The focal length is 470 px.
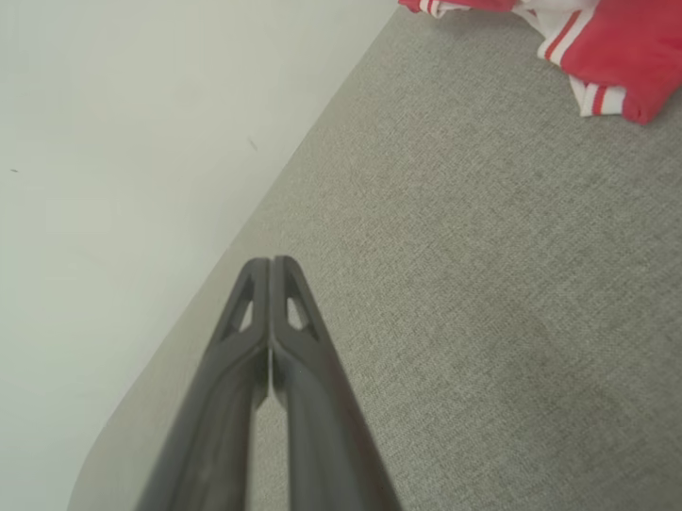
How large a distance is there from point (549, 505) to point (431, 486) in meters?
0.05

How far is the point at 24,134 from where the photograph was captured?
0.50m

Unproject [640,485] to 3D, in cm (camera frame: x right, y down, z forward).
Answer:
(8.4, 6.5, 13.8)

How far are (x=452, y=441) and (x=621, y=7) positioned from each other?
0.17 m

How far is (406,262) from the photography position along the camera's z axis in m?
0.25

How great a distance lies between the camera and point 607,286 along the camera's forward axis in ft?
0.55

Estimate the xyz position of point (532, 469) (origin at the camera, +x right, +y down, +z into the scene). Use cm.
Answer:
(6.4, 7.2, 16.1)

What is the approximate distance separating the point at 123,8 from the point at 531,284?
494 mm

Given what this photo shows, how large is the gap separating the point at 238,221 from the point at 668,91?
516 mm

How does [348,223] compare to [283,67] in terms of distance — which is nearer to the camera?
[348,223]

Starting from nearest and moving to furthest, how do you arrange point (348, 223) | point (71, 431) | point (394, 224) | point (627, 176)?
1. point (627, 176)
2. point (394, 224)
3. point (348, 223)
4. point (71, 431)

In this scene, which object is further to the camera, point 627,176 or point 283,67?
point 283,67

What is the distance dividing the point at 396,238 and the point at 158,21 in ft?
1.29

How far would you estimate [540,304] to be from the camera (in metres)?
0.18

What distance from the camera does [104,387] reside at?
720 mm

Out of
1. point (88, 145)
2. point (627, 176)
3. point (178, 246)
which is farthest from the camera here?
point (178, 246)

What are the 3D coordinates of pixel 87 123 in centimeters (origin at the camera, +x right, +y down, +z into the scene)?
(-29.8, -15.7, 51.5)

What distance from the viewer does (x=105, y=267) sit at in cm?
61.3

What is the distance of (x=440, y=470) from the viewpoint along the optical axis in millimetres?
186

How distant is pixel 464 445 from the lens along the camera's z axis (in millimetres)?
182

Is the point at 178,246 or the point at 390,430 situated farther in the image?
the point at 178,246

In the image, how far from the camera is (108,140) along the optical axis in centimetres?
53.0

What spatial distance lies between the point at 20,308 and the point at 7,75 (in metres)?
0.33
